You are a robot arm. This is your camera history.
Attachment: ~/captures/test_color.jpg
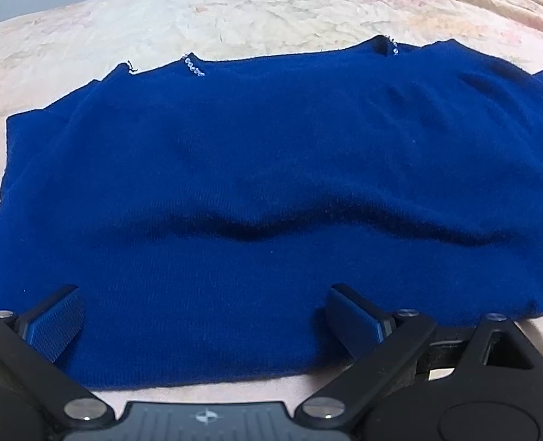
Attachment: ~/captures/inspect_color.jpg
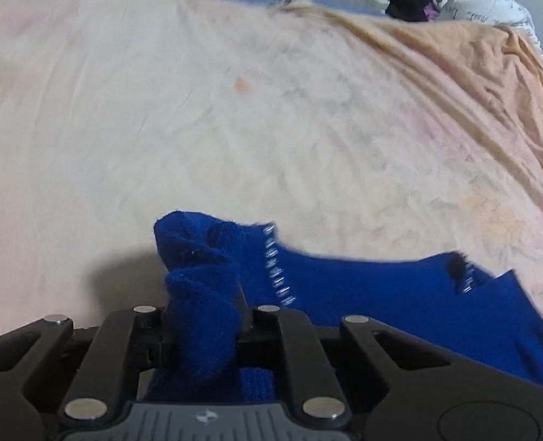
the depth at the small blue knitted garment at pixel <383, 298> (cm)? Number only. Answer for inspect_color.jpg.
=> 26.5
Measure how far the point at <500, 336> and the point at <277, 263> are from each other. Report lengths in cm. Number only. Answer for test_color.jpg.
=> 11.0
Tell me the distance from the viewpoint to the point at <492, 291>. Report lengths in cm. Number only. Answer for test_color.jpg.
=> 16.9
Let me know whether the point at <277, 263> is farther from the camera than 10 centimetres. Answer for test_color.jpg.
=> yes
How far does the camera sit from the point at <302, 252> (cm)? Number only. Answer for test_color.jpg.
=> 18.8
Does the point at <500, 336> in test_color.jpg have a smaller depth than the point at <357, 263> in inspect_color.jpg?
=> yes
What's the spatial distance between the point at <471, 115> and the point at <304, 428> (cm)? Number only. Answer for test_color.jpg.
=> 25.5
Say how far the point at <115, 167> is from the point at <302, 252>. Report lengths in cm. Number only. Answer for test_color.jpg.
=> 11.7
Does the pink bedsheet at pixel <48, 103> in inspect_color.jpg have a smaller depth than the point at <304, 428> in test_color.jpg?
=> no
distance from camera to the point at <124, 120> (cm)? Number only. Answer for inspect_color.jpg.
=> 26.5
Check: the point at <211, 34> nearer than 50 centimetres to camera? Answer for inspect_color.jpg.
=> yes
